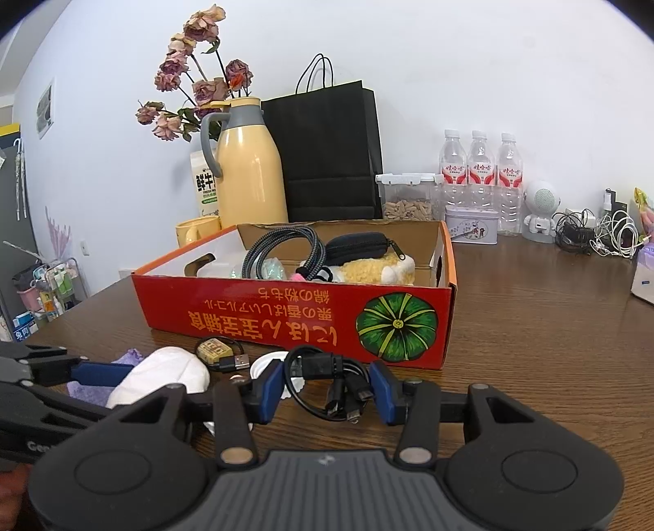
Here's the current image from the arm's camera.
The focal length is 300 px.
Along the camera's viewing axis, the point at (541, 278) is 359 millimeters out.
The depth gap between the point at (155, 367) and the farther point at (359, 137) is 343 millimeters.
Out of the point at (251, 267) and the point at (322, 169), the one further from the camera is the point at (322, 169).
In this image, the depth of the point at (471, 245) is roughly 516 millimeters.
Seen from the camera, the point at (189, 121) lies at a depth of 632 millimeters.
